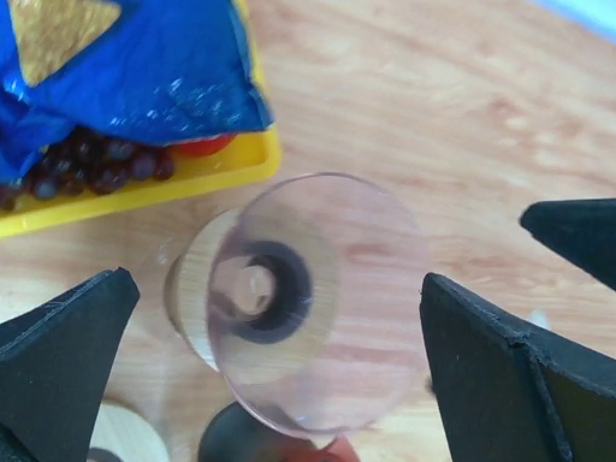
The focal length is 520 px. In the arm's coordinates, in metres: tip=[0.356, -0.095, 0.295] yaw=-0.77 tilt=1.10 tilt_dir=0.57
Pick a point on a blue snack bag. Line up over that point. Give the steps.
Blue snack bag: at (57, 48)
Going straight down, the gripper lands at: (120, 295)
Gap right in the picture ≈ -0.061 m
Gap up in the picture ≈ 0.135 m
Picture right, in the arm's axes = (cos(yaw), sin(yaw)) = (cos(-0.77), sin(-0.77)) = (0.718, -0.696)
Picture up, in the arm's axes = (-sin(yaw), cos(yaw)) = (0.696, 0.718)
Move = gap right × picture right + gap up × picture up = -0.061 × (0.718, -0.696) + 0.135 × (0.696, 0.718) = (0.050, 0.139) m
New position = tip + move = (0.356, -0.095) + (0.050, 0.139) = (0.406, 0.044) m
Distance to move = √(0.050² + 0.139²) = 0.148 m
Lined up before the move (within 0.02 m)? 0.148 ≥ 0.02, so no
